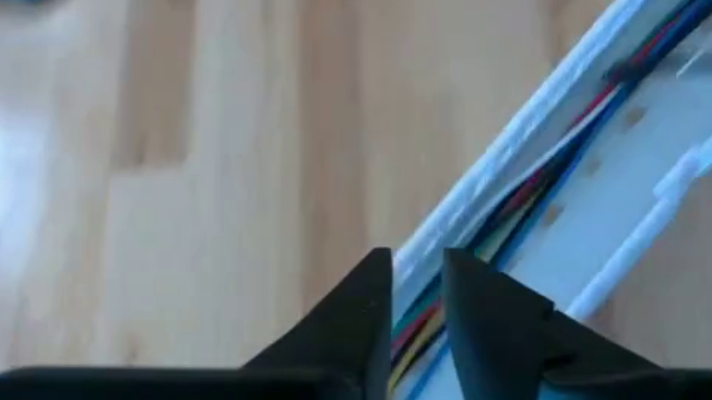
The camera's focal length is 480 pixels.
alignment move for the slotted white channel, in mm?
Answer:
Pointing the fingers straight at the slotted white channel calls for a shift of 109mm right and 15mm up.
How far ahead of the fingertips is the slotted white channel, measured along the gripper's pointing direction, in mm?
Answer:
The forward offset of the slotted white channel from the gripper's fingertips along the approach axis is 86mm.
